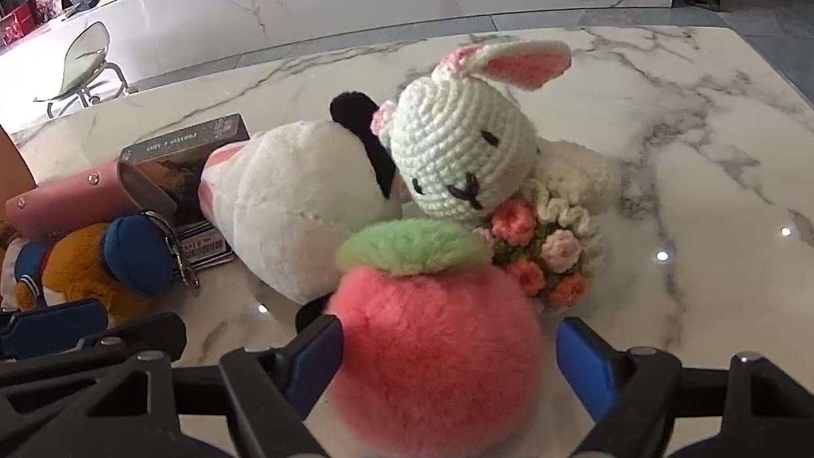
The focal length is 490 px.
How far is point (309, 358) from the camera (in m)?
0.108
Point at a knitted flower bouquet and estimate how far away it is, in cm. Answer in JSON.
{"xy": [545, 242], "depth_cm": 18.8}
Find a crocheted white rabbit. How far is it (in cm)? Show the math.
Position in the image: (461, 144)
Edge pixels: (486, 45), (499, 204)
Span in the image = √((499 - 486)² + (204 - 45)²) = 160 px
True span ≈ 6.1 cm
Depth = focal length · true span / span in the image = 490 · 6.1 / 160 = 18.7 cm
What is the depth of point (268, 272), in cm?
19.9
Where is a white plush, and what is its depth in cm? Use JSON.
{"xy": [288, 197], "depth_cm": 19.1}
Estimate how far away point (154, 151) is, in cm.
25.1
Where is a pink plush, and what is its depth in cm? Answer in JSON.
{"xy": [440, 372], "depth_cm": 14.5}
